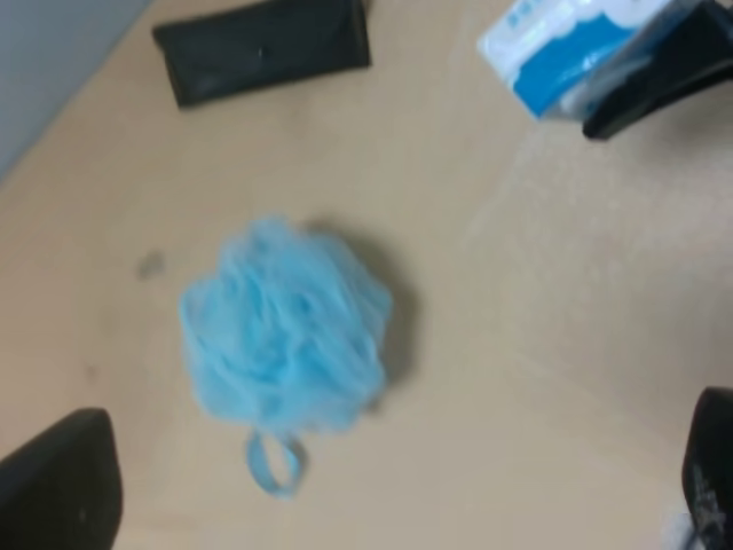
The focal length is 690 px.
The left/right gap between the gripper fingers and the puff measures 52 mm left.
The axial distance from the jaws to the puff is 266 mm.
